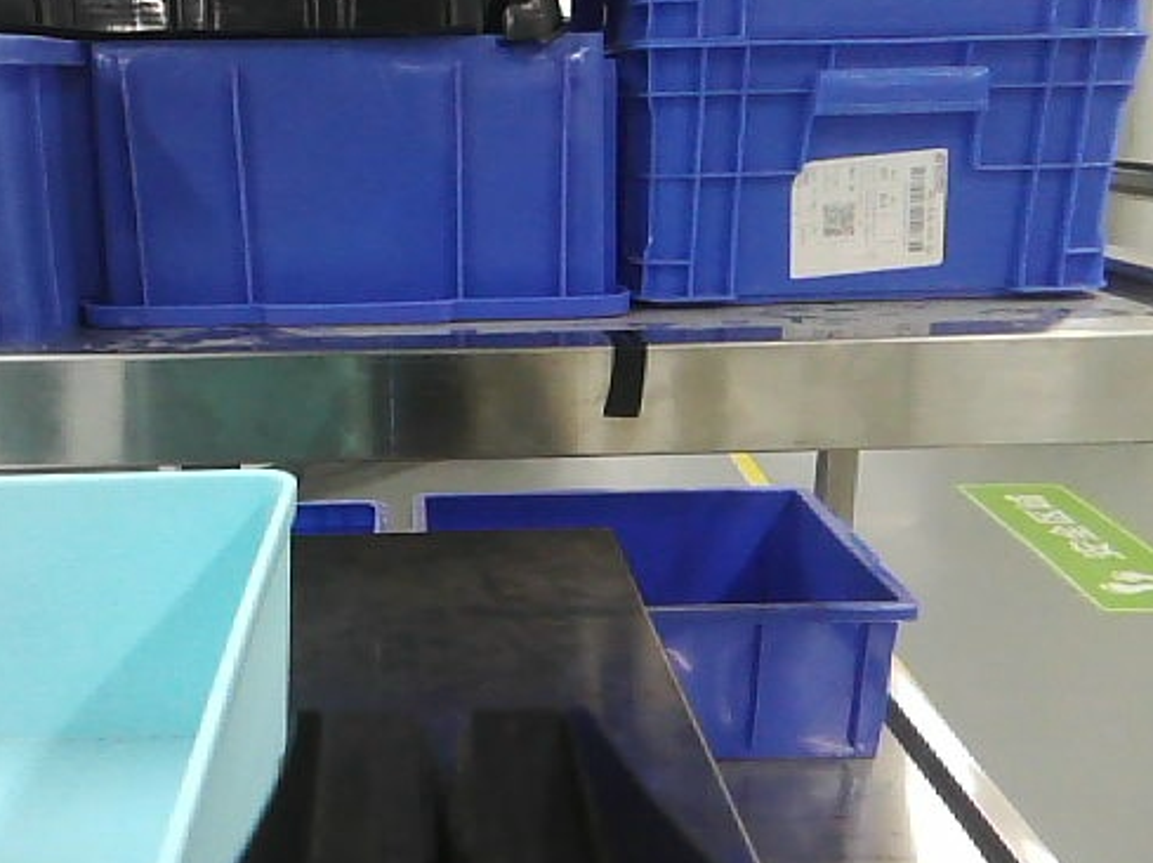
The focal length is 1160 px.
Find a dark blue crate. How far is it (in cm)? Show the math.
Pixel: (725, 121)
Endpoints: (624, 174), (1112, 163)
Size in the image = sqrt((1112 - 624)^2 + (174 - 163)^2) = 488 px
Physical size: about 31.5 cm
Depth = focal length * physical size / size in the image = 1160 * 31.5 / 488 = 74.9 cm
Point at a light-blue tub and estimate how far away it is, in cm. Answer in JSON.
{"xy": [1, 689], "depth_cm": 42.2}
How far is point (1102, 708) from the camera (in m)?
1.883
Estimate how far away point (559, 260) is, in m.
0.764
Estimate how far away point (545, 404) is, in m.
0.610
